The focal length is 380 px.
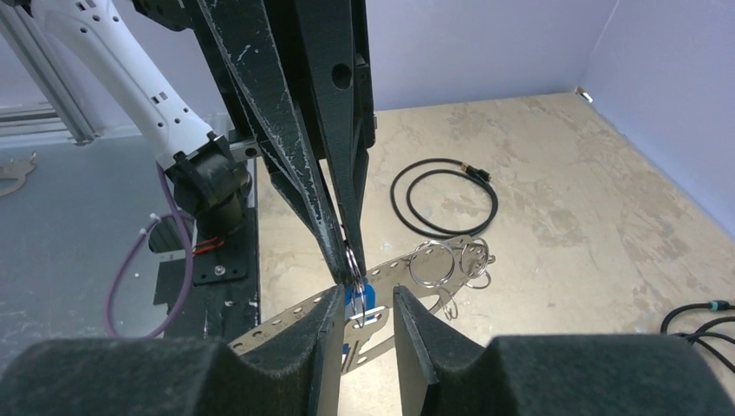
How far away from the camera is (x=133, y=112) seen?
0.412 meters

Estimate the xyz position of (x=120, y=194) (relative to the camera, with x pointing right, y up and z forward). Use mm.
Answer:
(-404, 29, 593)

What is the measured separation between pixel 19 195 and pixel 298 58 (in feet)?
2.268

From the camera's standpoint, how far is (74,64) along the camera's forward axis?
24.18 inches

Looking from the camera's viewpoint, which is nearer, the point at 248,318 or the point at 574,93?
the point at 248,318

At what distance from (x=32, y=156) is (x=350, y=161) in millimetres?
770

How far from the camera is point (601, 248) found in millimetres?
556

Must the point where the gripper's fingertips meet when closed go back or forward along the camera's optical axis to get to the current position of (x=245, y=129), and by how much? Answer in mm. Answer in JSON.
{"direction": "forward", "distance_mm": 46}

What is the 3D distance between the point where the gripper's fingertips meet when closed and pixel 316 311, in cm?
4.7

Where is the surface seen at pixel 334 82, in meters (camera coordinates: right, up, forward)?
(-0.016, 0.052, 0.149)

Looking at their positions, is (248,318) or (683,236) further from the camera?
(683,236)

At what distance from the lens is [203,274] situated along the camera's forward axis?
497 millimetres

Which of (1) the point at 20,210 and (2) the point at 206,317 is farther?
(1) the point at 20,210

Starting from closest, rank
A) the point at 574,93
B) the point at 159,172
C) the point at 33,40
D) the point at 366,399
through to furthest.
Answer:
1. the point at 366,399
2. the point at 159,172
3. the point at 33,40
4. the point at 574,93

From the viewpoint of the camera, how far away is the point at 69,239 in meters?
0.534

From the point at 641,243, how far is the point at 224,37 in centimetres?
63.9

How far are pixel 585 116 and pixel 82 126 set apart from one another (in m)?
0.980

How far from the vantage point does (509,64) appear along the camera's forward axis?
80.0 cm

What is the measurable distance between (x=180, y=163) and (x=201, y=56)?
0.335 meters

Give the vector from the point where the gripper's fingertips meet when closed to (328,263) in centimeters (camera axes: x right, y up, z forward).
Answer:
(-1.7, 0.5, 0.7)

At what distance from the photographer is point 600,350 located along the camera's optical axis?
0.109 feet

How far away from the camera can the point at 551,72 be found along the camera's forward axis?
841 mm

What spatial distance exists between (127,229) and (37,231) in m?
0.128

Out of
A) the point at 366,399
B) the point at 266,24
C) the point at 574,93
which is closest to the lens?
the point at 266,24

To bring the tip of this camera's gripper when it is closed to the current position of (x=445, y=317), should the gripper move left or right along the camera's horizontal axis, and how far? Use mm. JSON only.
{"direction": "right", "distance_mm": 91}

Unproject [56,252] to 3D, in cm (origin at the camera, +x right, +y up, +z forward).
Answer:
(-44.3, -5.5, 51.8)

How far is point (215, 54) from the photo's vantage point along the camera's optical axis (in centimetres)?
15.3
